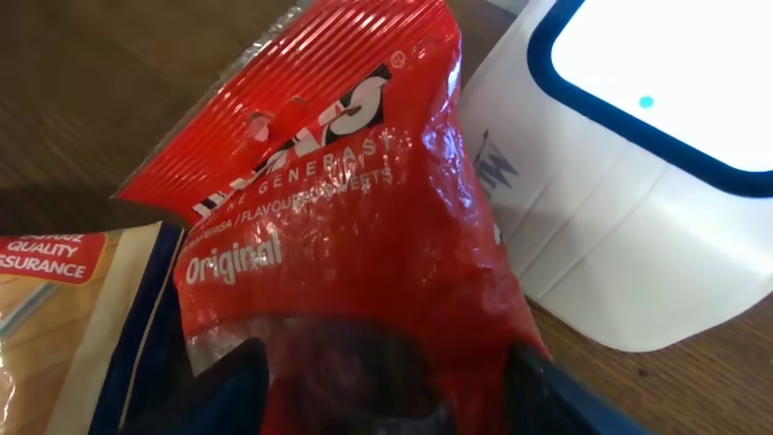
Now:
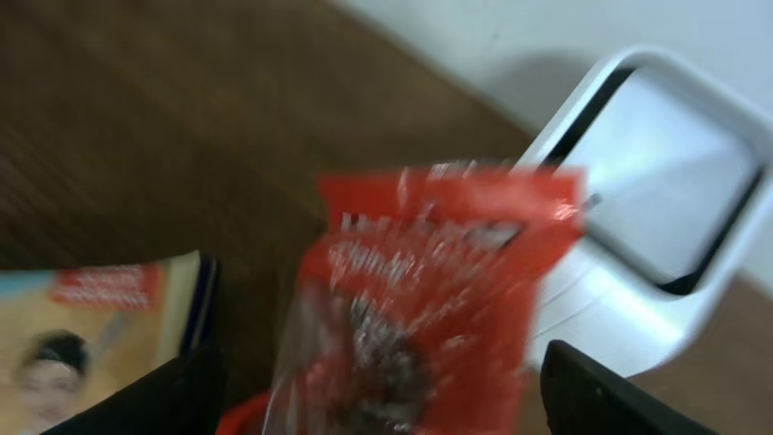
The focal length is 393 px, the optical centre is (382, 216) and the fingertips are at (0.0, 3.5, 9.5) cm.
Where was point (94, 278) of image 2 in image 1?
[26, 247]
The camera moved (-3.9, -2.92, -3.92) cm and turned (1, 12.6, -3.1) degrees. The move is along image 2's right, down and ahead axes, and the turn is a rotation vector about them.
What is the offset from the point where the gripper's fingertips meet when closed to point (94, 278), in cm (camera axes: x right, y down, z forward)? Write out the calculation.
In image 1: (26, 247)
Lens distortion: small
Corrected for the turn = (26, 247) rotated by (-1, -12.6, 3.1) degrees = (-177, 236)
Disparity in x = -177 - 94 = -271 px
Pixels from centre = -177 - 382 = -559 px
Depth = (focal length * move right - pixels from centre * move ahead) / disparity = (393 * (-3.9) - (-559) * (-3.92)) / (-271) = (-1532.7 - 2191.28) / (-271) = -3723.98 / (-271) = 13.7 cm
Right of the camera ~ -10.2 cm
Down from the camera ~ 2.2 cm
Offset = (right, down, depth) - fingertips = (-10.2, 2.2, 13.7) - (0.0, 3.5, 9.5) = (-10.2, -1.3, 4.2) cm
Is that point where the fingertips would close? no
